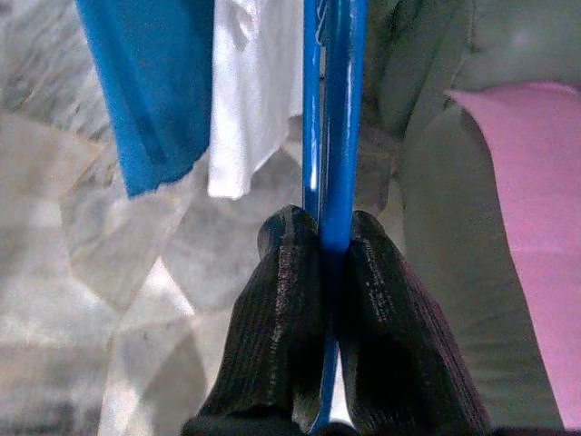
Query: Could you figure out which of point (398, 293) and point (466, 108) is farther away?
Result: Point (466, 108)
Query: Measure how far point (178, 343) and point (465, 160) are from each other. I need it in inches. Roughly is fine. Write numbers in words.
Result: Twenty-five inches
Query: What's the range from the camera to point (178, 343) (inches)? Roughly is fine. Write numbers in words.
Result: Thirty inches
Query: Which of point (134, 292) or point (465, 160) is the shorter distance from the camera?
Result: Point (465, 160)
